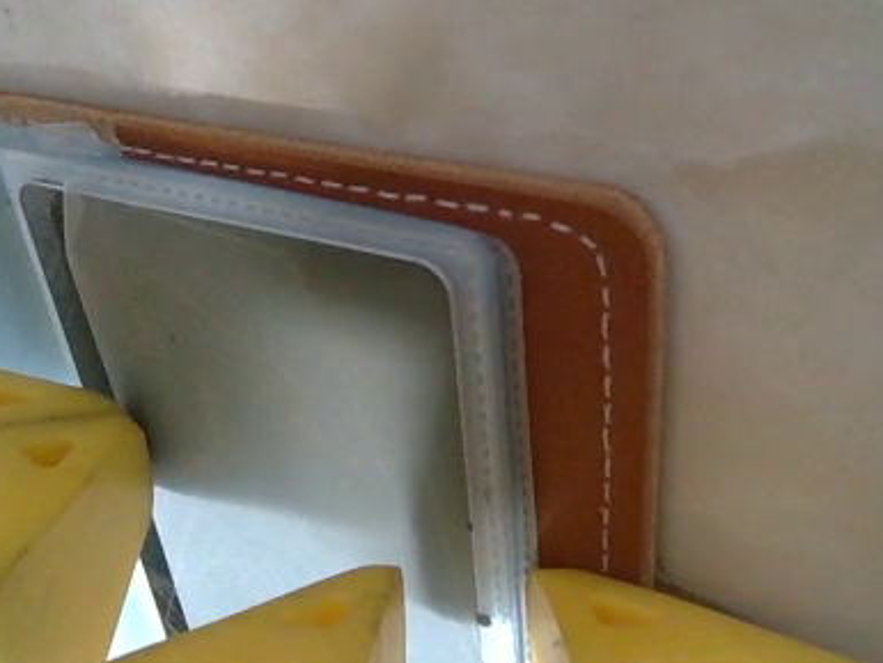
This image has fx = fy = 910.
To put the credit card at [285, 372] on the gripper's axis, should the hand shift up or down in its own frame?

Up.

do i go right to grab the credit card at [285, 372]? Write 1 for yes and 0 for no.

0

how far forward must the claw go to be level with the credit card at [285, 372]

9 millimetres.

